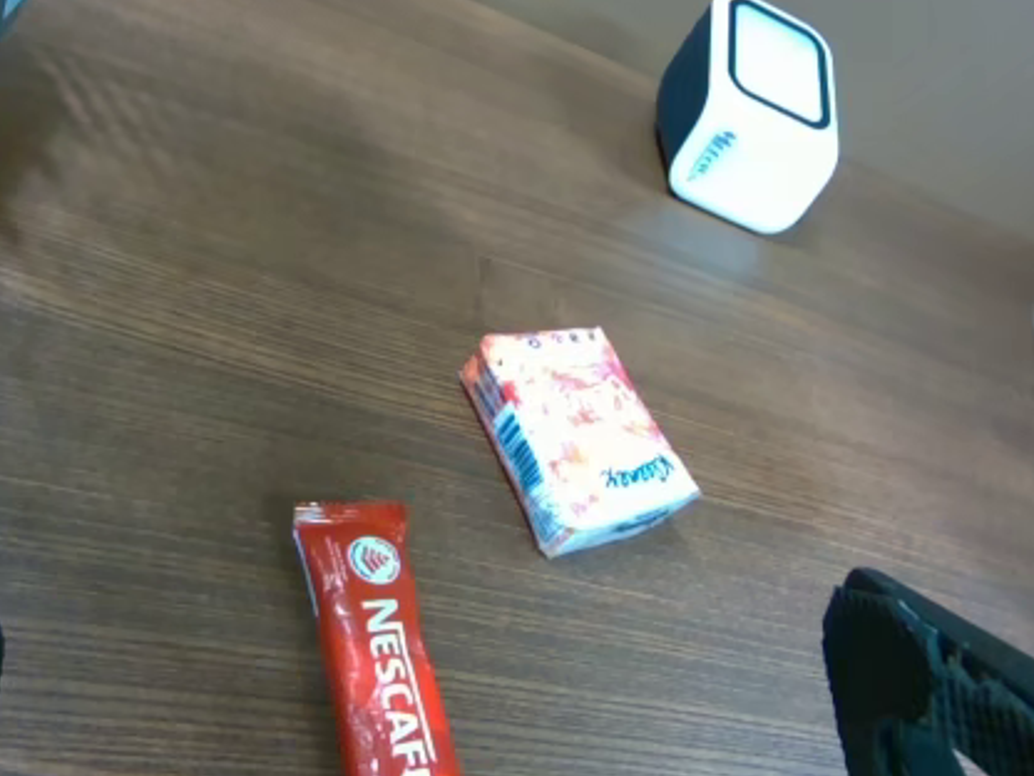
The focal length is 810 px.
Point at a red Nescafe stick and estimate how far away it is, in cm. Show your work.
Location: (374, 682)
Edge pixels: (324, 652), (419, 632)
Span in pixels = √((419 − 324)² + (652 − 632)²) = 97 px
Actual span ≈ 2.5 cm
Depth = focal length × actual span ÷ span in pixels = 810 × 2.5 ÷ 97 = 20.9 cm
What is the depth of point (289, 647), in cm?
20.7
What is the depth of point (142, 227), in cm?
28.5
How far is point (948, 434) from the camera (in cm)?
41.7
